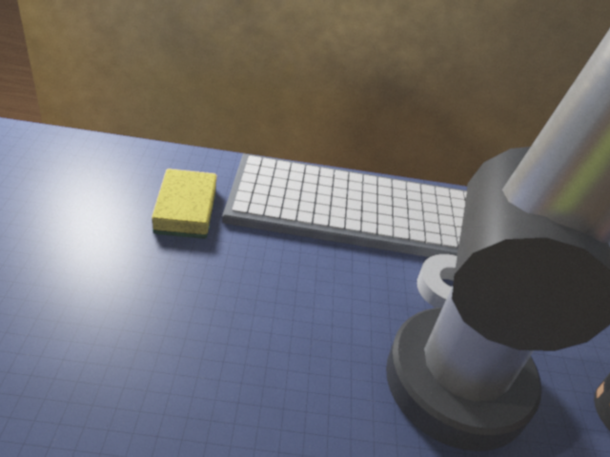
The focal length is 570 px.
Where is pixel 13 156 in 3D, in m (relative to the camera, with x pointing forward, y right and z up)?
(0.699, -0.359, 0.089)

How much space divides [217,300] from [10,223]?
9.76 inches

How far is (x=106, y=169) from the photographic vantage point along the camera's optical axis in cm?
70.3

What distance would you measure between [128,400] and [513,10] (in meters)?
0.751

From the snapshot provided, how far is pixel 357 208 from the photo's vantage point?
0.683 metres

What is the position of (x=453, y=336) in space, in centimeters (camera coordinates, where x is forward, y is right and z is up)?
(45.6, 11.9, -8.7)

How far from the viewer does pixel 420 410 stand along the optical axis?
0.475 m

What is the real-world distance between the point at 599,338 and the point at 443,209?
8.77 inches

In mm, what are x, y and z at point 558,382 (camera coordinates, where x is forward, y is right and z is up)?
(549, 245, -149)

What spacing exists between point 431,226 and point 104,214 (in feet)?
1.247

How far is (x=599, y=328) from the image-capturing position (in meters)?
0.371

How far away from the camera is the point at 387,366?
1.724 ft

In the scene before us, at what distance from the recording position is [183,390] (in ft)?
1.608

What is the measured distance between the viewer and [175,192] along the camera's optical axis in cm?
64.9

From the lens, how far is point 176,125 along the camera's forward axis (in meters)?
1.012

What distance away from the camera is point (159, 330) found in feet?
1.751

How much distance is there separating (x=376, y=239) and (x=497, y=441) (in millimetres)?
255

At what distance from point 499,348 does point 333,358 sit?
163mm
